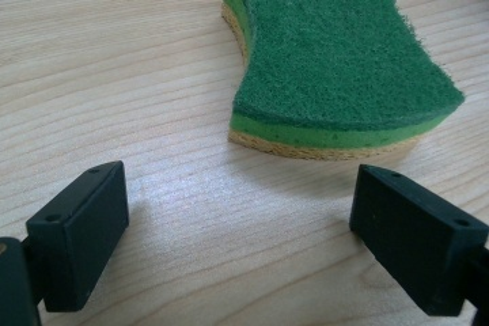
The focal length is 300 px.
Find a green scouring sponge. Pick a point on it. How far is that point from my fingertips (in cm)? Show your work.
Where the fingertips would meet: at (237, 182), depth ≈ 11.4 cm
Green scouring sponge: at (347, 91), depth ≈ 9.7 cm
Forward = object depth − fingertip depth = 9.7 − 11.4 = -1.7 cm
Right of the fingertips ≈ 3.5 cm
Down from the fingertips ≈ -3.1 cm
Straight-line distance = √(forward² + right² + down²) = √((-1.7)² + 3.5² + (-3.1)²) = 5.0 cm
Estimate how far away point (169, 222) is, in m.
0.105
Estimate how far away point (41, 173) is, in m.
0.113
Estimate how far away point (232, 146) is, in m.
0.119
